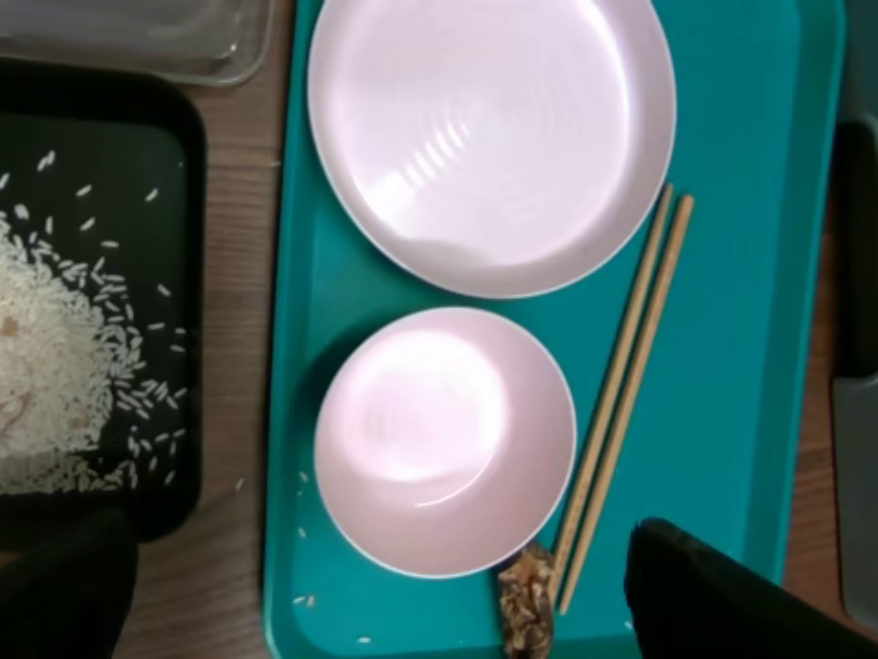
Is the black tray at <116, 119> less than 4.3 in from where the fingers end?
Nope
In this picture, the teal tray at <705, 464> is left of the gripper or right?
Right
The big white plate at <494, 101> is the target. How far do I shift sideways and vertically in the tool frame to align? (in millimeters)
55 mm right, 45 mm up
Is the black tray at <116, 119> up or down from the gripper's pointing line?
Up
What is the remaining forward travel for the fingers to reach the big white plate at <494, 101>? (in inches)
9.6 in
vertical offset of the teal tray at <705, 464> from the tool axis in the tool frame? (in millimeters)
151 mm down
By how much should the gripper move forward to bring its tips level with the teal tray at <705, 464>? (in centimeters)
20.7 cm
